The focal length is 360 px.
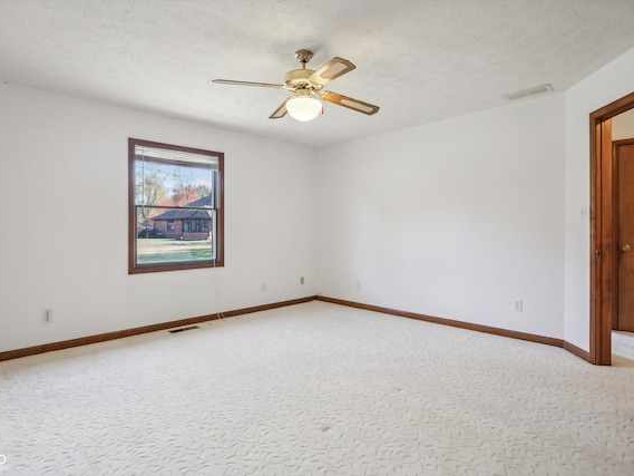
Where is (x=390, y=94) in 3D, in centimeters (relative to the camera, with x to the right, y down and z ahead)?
(73, -142, 355)

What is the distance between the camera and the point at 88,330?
3862mm

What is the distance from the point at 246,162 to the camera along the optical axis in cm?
518

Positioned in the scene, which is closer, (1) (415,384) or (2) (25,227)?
(1) (415,384)

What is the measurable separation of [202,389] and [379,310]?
2.98 m

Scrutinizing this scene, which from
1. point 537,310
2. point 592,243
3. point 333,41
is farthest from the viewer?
point 537,310

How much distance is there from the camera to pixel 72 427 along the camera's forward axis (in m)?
2.22

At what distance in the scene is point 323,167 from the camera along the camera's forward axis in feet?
19.5

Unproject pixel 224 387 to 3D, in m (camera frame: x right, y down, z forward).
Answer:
(-0.69, 1.12, 2.74)

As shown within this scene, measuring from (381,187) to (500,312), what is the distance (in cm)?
224

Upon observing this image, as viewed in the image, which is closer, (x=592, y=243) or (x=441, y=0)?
(x=441, y=0)

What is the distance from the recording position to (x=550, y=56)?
107 inches

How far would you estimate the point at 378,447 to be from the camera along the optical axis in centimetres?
196

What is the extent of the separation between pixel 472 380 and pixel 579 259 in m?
1.60

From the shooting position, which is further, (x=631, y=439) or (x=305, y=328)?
(x=305, y=328)

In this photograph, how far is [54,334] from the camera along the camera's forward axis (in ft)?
12.0

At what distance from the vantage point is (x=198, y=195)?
189 inches

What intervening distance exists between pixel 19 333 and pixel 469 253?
15.3ft

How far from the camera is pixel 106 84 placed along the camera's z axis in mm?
3367

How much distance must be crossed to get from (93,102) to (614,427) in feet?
16.8

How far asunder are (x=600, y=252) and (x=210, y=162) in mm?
4417

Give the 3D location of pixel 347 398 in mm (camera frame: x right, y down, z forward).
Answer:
(213, 1123, 2525)

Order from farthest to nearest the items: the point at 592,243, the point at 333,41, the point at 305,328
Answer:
the point at 305,328 > the point at 592,243 > the point at 333,41
